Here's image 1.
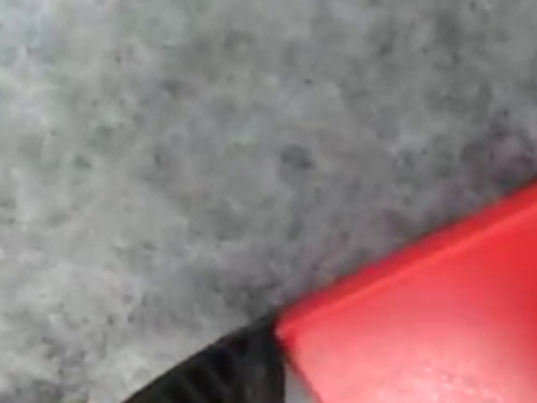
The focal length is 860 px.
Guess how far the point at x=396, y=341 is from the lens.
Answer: 0.105 m
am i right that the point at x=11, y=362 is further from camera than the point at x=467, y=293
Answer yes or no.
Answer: Yes
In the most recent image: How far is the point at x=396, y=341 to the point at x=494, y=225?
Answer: 0.019 m
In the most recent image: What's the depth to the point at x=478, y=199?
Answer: 0.107 m
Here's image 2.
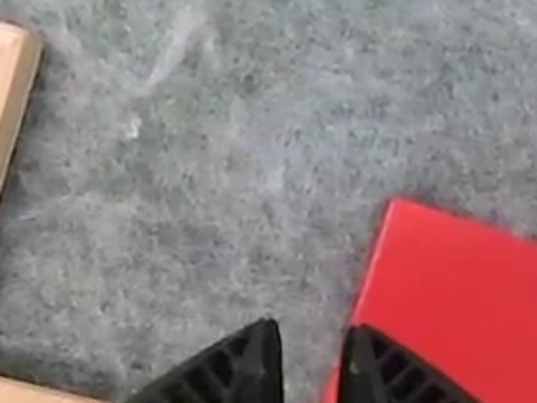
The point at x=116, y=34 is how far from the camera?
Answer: 0.168 m
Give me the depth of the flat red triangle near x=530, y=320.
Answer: 0.151 m
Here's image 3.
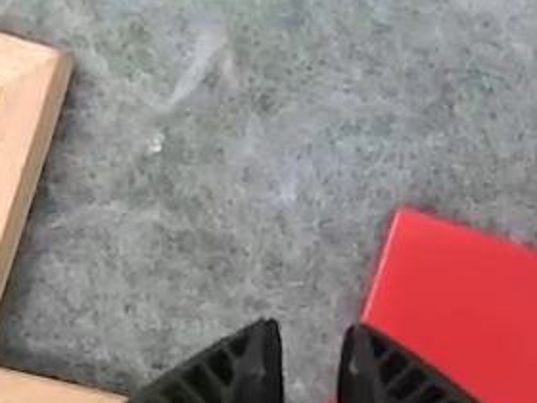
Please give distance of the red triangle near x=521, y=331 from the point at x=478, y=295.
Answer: 0.011 m
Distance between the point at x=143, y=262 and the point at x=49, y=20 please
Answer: 0.054 m
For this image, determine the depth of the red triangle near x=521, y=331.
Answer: 0.161 m
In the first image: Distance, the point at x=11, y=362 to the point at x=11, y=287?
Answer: 0.012 m
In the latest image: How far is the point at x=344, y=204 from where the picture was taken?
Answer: 0.174 m
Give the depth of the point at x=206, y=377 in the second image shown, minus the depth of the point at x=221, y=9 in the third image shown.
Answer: -0.061 m
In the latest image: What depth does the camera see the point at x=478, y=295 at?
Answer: 0.162 m
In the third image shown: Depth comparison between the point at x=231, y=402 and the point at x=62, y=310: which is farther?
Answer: The point at x=62, y=310
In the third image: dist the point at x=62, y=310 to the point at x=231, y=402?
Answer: 0.071 m
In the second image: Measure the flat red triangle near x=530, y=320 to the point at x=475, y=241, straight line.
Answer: 0.017 m
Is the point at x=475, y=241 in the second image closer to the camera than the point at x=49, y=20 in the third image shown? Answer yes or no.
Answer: Yes
